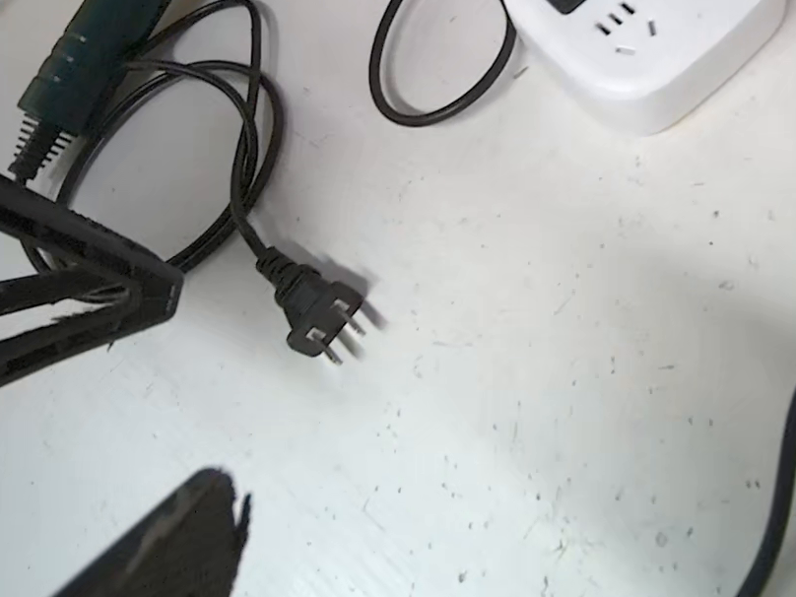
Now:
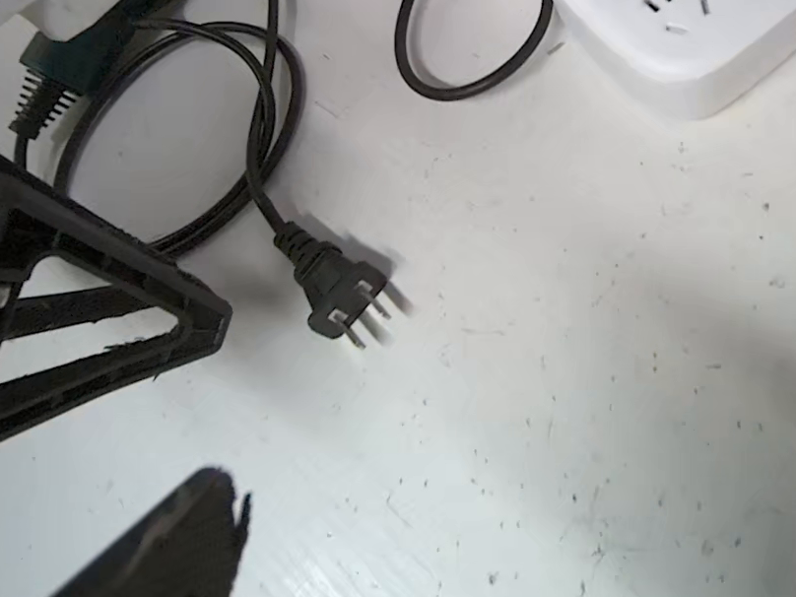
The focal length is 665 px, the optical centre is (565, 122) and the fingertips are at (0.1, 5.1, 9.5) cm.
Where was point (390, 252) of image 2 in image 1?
[366, 272]
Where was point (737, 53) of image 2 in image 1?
[682, 71]
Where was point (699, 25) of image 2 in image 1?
[647, 45]
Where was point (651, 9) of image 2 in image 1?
[603, 32]
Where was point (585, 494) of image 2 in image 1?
[548, 493]
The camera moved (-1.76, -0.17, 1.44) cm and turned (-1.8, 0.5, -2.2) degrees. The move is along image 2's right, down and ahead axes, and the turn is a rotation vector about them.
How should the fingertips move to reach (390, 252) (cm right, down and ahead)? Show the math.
Match in image 1: (366, 272)
Lens distortion: small
Without the rotation = (366, 272) rotated by (1.8, -0.5, 2.2) degrees = (356, 243)
Shift in x = 356 − 390 = -34 px
Pixels from centre = 356 − 565 = -209 px
Depth = (focal length × move right − pixels from centre × move ahead) ÷ shift = (665 × (-1.76) − (-209) × 1.44) ÷ (-34) = (-1170.4 − (-300.96)) ÷ (-34) = -869.44 ÷ (-34) = 25.6 cm
Right of the camera ≈ -6.8 cm
Down from the camera ≈ 4.7 cm
From the fingertips = (right, down, depth) − fingertips = (-6.8, 4.7, 25.6) − (0.1, 5.1, 9.5) = (-6.9, -0.4, 16.1) cm
If I closed now, would that point be between the fingertips? no
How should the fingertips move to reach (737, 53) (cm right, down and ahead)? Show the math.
Match in image 1: (682, 71)
Lens distortion: small
Without the rotation = (682, 71) rotated by (1.8, -0.5, 2.2) degrees = (679, 54)
Shift in x = 679 − 737 = -58 px
Pixels from centre = 679 − 565 = 114 px
Depth = (focal length × move right − pixels from centre × move ahead) ÷ shift = (665 × (-1.76) − 114 × 1.44) ÷ (-58) = (-1170.4 − 164.16) ÷ (-58) = -1334.56 ÷ (-58) = 23.0 cm
Right of the camera ≈ 5.9 cm
Down from the camera ≈ -2.2 cm
From the fingertips = (right, down, depth) − fingertips = (5.9, -2.2, 23.0) − (0.1, 5.1, 9.5) = (5.8, -7.3, 13.5) cm
If I closed now, would that point be between the fingertips? no
